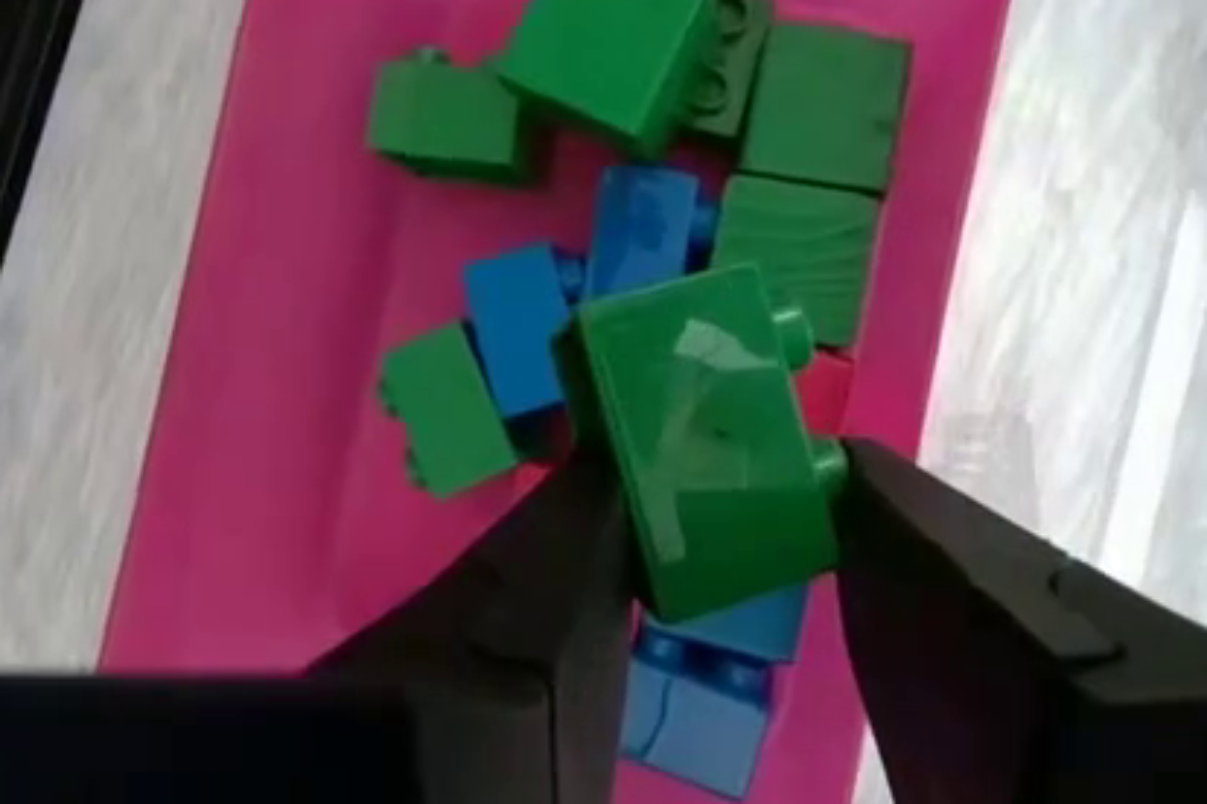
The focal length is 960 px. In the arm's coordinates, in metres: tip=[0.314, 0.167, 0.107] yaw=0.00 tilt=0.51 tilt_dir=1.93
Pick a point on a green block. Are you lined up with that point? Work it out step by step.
Green block: at (712, 435)
Going straight down, the gripper lands at: (728, 480)
Error right in the picture ~ 0.000 m
Error up in the picture ~ 0.006 m
Picture right, in the arm's axes = (cos(yaw), sin(yaw)) = (cos(0.00), sin(0.00)) = (1.000, 0.000)
Picture up, in the arm's axes = (-sin(yaw), cos(yaw)) = (0.000, 1.000)
Move = error right * picture right + error up * picture up = 0.000 * (1.000, 0.000) + 0.006 * (0.000, 1.000) = (0.000, 0.006) m
Target = tip + move = (0.314, 0.167) + (0.000, 0.006) = (0.314, 0.173) m
Distance to move = sqrt(0.000**2 + 0.006**2) = 0.006 m
Lined up (within 0.02 m)? 0.006 < 0.02, so yes
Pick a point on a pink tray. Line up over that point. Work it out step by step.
Pink tray: at (293, 377)
Going straight down, the gripper lands at: (728, 480)
Error right in the picture ~ -0.105 m
Error up in the picture ~ 0.018 m
Picture right, in the arm's axes = (cos(yaw), sin(yaw)) = (cos(0.00), sin(0.00)) = (1.000, 0.000)
Picture up, in the arm's axes = (-sin(yaw), cos(yaw)) = (0.000, 1.000)
Move = error right * picture right + error up * picture up = -0.105 * (1.000, 0.000) + 0.018 * (0.000, 1.000) = (-0.105, 0.018) m
Target = tip + move = (0.314, 0.167) + (-0.105, 0.018) = (0.209, 0.185) m
Distance to move = sqrt((-0.105)**2 + 0.018**2) = 0.107 m
Already lined up (within 0.02 m)? 0.107 >= 0.02, so no
